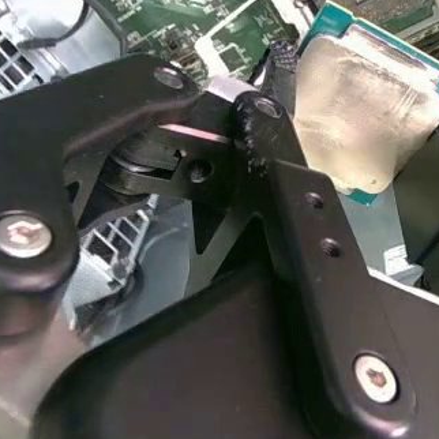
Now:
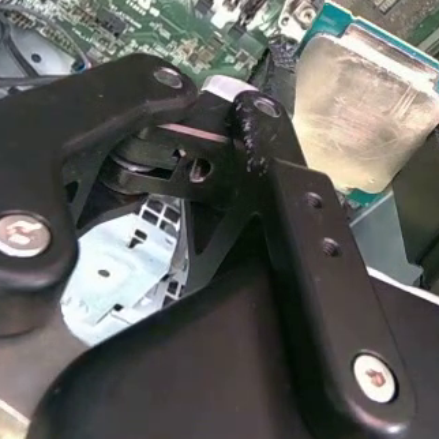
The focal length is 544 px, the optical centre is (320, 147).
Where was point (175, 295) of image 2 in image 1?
hidden
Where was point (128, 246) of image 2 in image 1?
hidden
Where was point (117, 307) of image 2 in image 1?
hidden
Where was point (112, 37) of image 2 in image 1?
out of view
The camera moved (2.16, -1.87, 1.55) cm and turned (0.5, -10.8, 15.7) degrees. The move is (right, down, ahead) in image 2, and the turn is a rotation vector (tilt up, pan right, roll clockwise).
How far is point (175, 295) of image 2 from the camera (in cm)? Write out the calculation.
Match in image 1: hidden, so can't triangulate
Estimated depth ≈ 32.7 cm
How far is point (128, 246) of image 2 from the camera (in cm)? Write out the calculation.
Match in image 1: hidden, so can't triangulate
Estimated depth ≈ 26.9 cm
